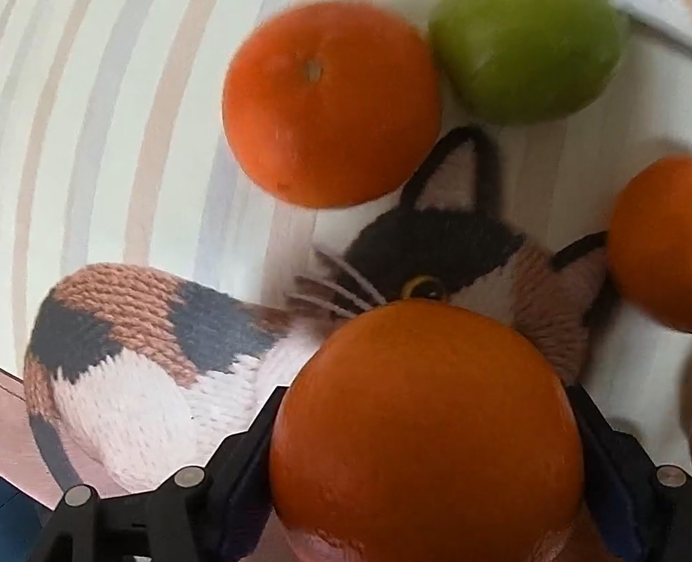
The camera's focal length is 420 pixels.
camera-to-knitted cat mat at 150,361 distance ... 0.160 m.
the green apple at 524,42 camera distance ... 0.087 m.
camera range to the surface at 478,243 ... 0.141 m.
depth at the surface at 490,44 ... 0.090 m.
closer to viewer the surface at 274,53 vs the surface at 487,272 ... The surface at 274,53.
the surface at 573,355 depth from viewpoint ... 0.142 m.
the surface at 642,253 camera depth ... 0.104 m.
camera range to the surface at 577,558 ... 0.106 m.
